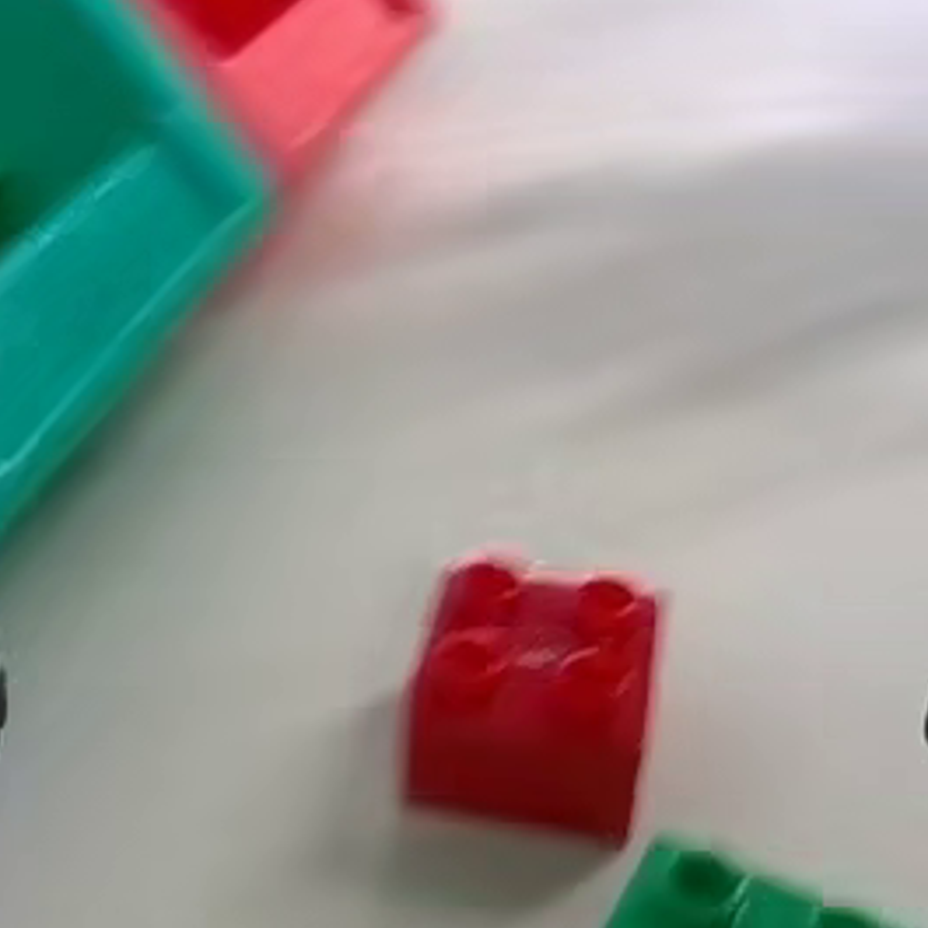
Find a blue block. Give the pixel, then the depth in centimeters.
blue block not found
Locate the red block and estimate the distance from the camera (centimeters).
[534, 691], 19 centimetres
